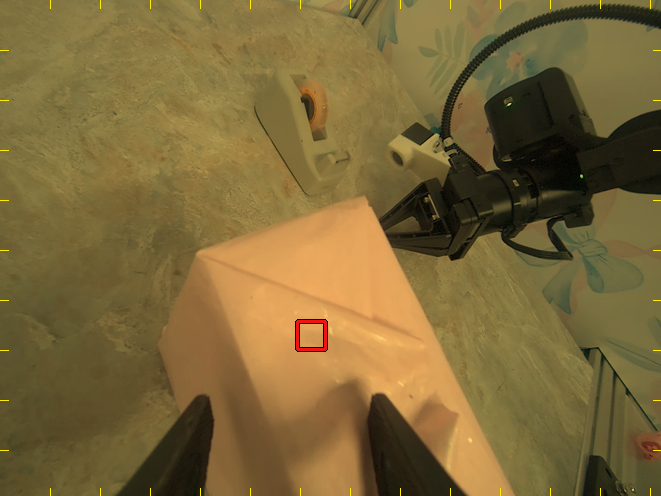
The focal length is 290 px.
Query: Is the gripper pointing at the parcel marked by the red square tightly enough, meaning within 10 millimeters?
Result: nope
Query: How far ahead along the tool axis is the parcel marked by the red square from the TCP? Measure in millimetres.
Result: Only counting the approach direction, the parcel marked by the red square is forward of the fingertip plane by 7 millimeters.
